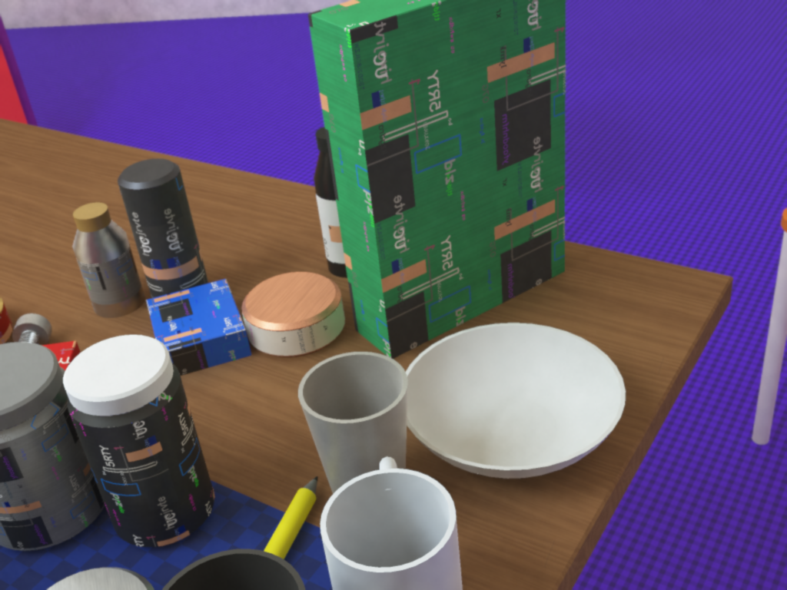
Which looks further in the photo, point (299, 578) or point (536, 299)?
point (536, 299)

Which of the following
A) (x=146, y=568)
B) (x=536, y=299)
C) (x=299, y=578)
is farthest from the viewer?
(x=536, y=299)

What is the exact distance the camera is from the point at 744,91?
9.554ft

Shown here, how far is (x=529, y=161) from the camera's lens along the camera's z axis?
0.76 meters

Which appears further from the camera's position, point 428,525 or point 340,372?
point 340,372

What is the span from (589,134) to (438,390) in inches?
86.93

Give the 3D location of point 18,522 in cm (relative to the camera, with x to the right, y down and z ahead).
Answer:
(-24.5, 14.8, 61.3)

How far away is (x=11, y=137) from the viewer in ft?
4.08

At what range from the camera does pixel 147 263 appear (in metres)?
0.83

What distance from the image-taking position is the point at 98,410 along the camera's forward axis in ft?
1.83

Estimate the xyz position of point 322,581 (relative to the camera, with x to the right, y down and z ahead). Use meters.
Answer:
(-0.045, 0.180, 0.590)

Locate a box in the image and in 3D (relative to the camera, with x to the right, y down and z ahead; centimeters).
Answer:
[200,326], at (-16.1, 2.7, 78.6)

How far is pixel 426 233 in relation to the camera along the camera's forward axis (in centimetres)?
73.2

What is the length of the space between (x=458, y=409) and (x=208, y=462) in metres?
0.19

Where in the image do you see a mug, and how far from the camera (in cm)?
(391,533), 56.7 cm

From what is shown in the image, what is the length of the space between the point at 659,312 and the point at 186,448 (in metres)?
0.41

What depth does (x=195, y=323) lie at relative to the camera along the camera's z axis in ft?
2.59

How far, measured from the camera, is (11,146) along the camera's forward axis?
1218mm

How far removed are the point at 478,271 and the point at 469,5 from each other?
22.1 centimetres
